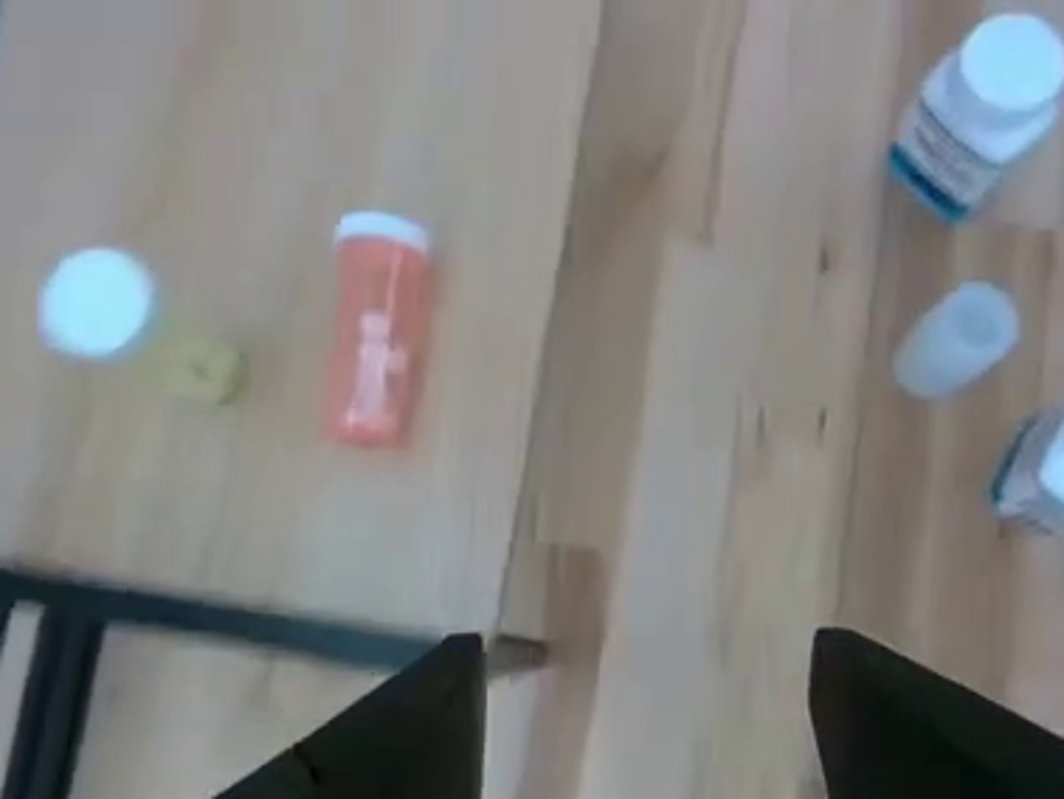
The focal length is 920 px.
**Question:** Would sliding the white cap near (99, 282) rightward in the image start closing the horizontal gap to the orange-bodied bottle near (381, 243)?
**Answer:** yes

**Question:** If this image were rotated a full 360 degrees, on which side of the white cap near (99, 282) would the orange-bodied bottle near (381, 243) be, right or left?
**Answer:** right

